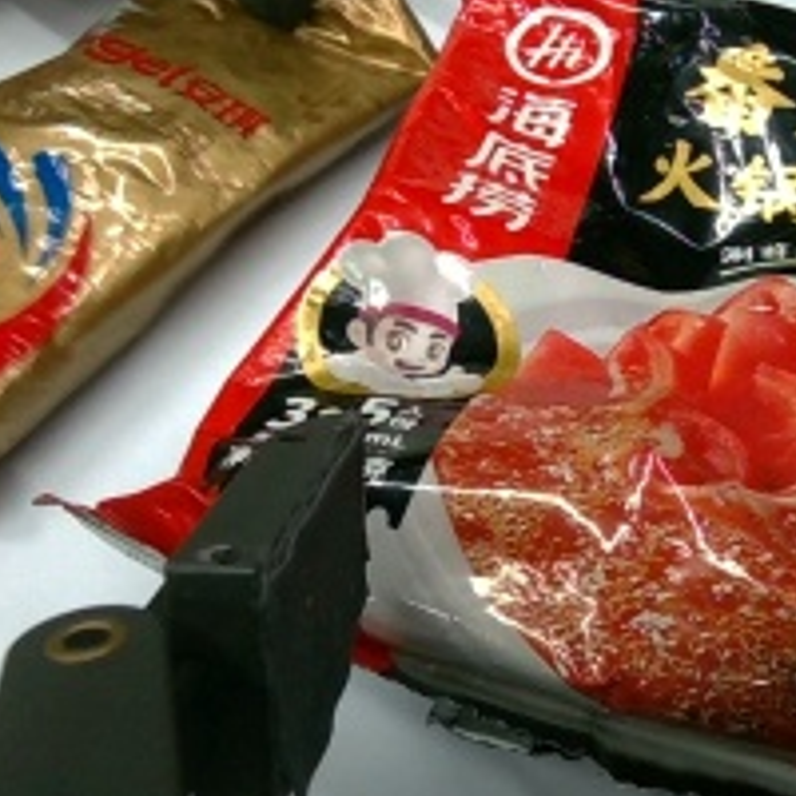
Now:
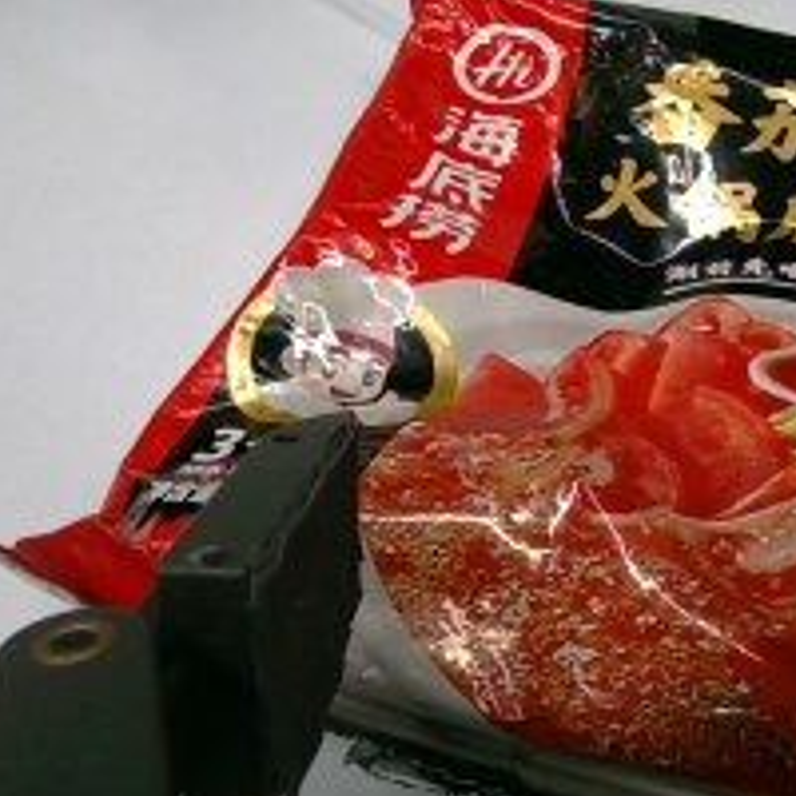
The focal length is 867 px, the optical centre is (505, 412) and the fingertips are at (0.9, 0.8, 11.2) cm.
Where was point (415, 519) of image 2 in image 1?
[491, 488]
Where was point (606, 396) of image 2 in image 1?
[668, 373]
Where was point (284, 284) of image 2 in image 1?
[349, 257]
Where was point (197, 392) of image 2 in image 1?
[266, 360]
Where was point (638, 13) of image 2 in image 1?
out of view
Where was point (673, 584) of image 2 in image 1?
[748, 555]
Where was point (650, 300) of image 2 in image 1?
[708, 280]
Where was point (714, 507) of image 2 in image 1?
[781, 482]
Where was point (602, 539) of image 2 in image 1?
[676, 510]
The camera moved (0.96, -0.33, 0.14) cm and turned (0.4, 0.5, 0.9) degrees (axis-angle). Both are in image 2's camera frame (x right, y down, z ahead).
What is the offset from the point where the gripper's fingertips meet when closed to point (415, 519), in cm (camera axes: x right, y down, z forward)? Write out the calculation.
Same point in image 1: (491, 488)
Lens distortion: small
Corrected for the turn = (491, 488) rotated by (-0.4, -0.5, -0.9) degrees = (485, 494)
Shift in x = 485 - 415 = 70 px
Pixels from centre = 485 - 505 = -20 px
Depth = (focal length * move right - pixels from centre * move ahead) / shift = (867 * 0.96 - (-20) * 0.14) / 70 = (832.32 - (-2.8)) / 70 = 835.12 / 70 = 11.9 cm
Right of the camera = (x - centre x) * depth / focal length = (415 - 505) * 11.9 / 867 = -1.2 cm
Down from the camera = (y - centre y) * depth / focal length = (519 - 412) * 11.9 / 867 = 1.5 cm
Offset = (right, down, depth) - fingertips = (-1.2, 1.5, 11.9) - (0.9, 0.8, 11.2) = (-2.1, 0.7, 0.7) cm
Between the fingers? maybe
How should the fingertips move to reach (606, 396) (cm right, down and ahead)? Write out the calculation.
Same point in image 1: (668, 373)
Lens distortion: small
Corrected for the turn = (668, 373) rotated by (-0.4, -0.5, -0.9) degrees = (660, 377)
Shift in x = 660 - 606 = 54 px
Pixels from centre = 660 - 505 = 155 px
Depth = (focal length * move right - pixels from centre * move ahead) / shift = (867 * 0.96 - 155 * 0.14) / 54 = (832.32 - 21.7) / 54 = 810.62 / 54 = 15.0 cm
Right of the camera = (x - centre x) * depth / focal length = (606 - 505) * 15.0 / 867 = 1.7 cm
Down from the camera = (y - centre y) * depth / focal length = (396 - 412) * 15.0 / 867 = -0.3 cm
Offset = (right, down, depth) - fingertips = (1.7, -0.3, 15.0) - (0.9, 0.8, 11.2) = (0.8, -1.1, 3.8) cm
Between the fingers? no
